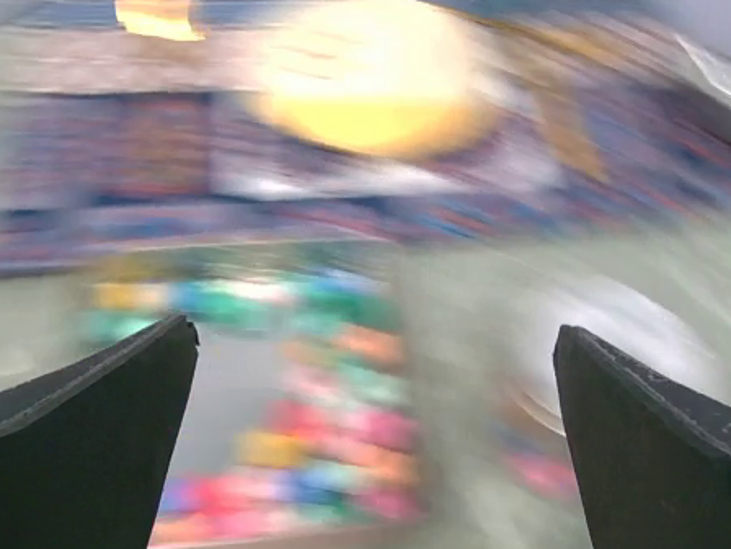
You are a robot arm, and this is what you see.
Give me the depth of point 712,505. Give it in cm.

Looks like 7.3 cm.

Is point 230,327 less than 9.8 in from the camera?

Nope

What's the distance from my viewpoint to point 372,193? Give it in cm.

Approximately 48.8 cm.

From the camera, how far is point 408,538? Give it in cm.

35.0 cm, roughly.

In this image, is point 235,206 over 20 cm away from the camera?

Yep

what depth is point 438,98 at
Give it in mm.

Point 438,98 sits about 542 mm away.

